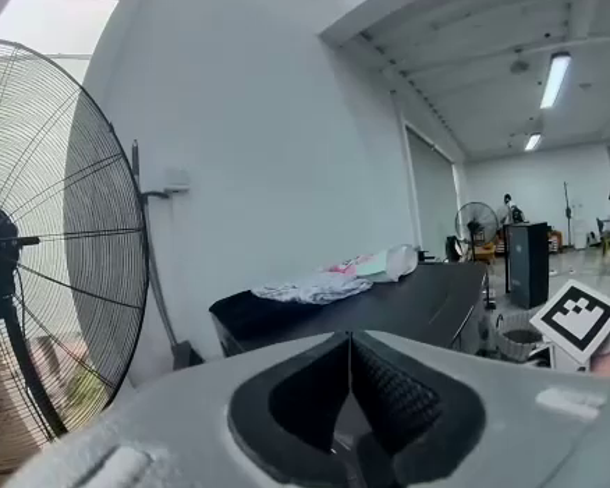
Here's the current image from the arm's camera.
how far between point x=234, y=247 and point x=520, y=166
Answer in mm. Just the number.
5339
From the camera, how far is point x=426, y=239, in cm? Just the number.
245.3
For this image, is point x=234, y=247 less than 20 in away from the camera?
no
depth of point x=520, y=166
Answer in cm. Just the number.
278.8
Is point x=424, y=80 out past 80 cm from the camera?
yes
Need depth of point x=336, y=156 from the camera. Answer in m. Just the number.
1.185
